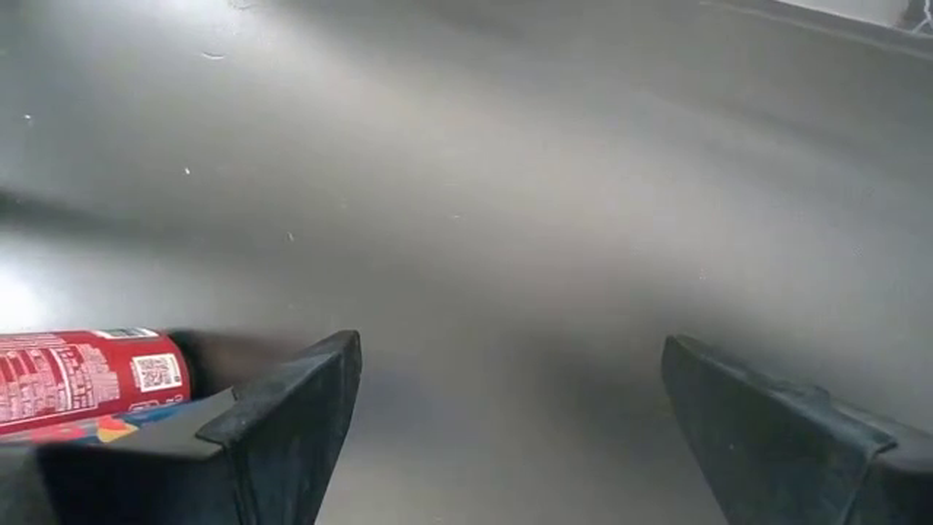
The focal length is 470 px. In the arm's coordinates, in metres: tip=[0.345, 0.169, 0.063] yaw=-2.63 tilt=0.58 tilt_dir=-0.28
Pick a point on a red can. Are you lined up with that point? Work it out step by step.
Red can: at (88, 382)
Where the gripper would land: (576, 324)
Offset right in the image ≈ -0.188 m
Offset up in the image ≈ -0.027 m
Image right, in the arm's axes = (cos(yaw), sin(yaw)) = (cos(-2.63), sin(-2.63)) = (-0.872, -0.490)
Image up, in the arm's axes = (-sin(yaw), cos(yaw)) = (0.490, -0.872)
Move = offset right × image right + offset up × image up = -0.188 × (-0.872, -0.490) + (-0.027) × (0.490, -0.872) = (0.151, 0.116) m
New position = tip + move = (0.345, 0.169) + (0.151, 0.116) = (0.496, 0.285) m
Length of the move = √(0.151² + 0.116²) = 0.190 m
Lined up (within 0.02 m)? 0.190 ≥ 0.02, so no
